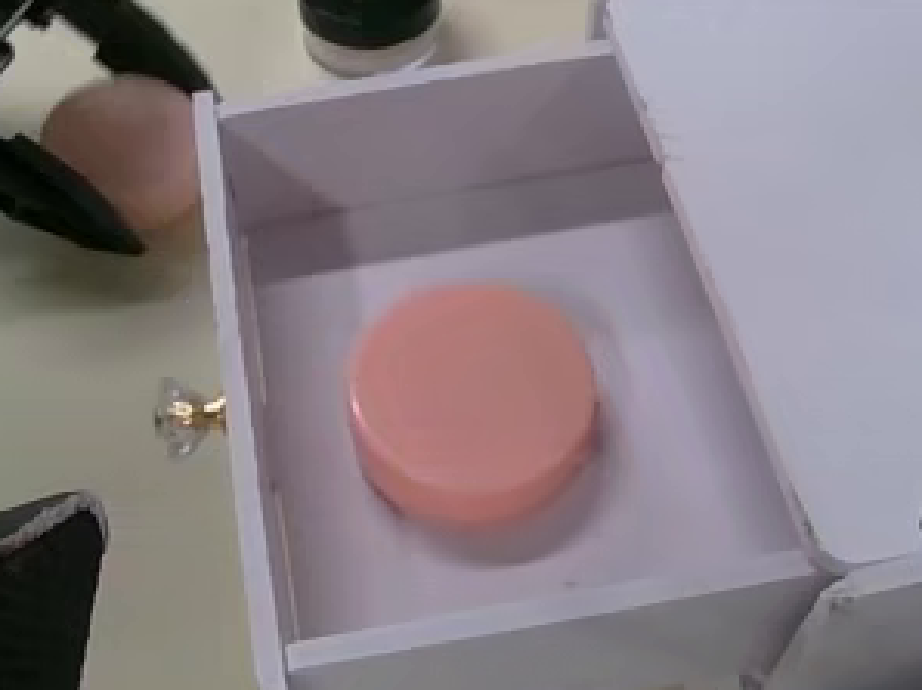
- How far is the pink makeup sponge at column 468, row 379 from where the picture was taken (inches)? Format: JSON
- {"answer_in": 10.4}
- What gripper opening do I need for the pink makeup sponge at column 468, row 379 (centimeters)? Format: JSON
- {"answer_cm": 5.3}
